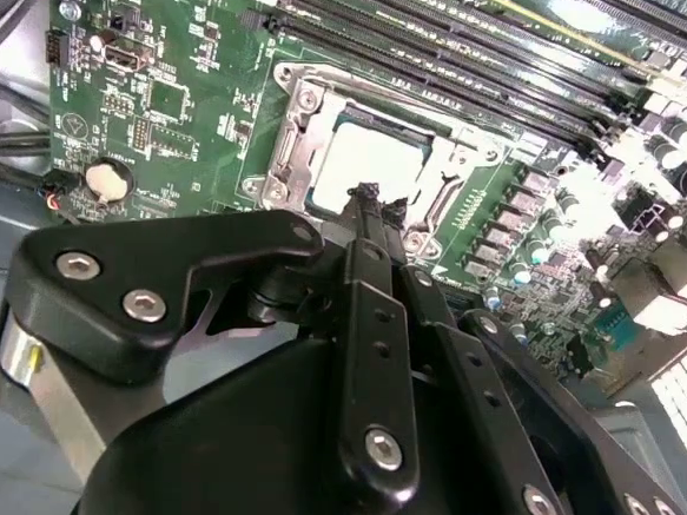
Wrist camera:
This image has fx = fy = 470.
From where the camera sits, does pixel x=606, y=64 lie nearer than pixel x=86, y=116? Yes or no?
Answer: Yes.
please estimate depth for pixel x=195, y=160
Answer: ~7.4 inches.
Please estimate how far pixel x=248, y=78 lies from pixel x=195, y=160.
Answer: ~1.7 inches.
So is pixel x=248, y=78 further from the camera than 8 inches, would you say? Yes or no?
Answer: No.
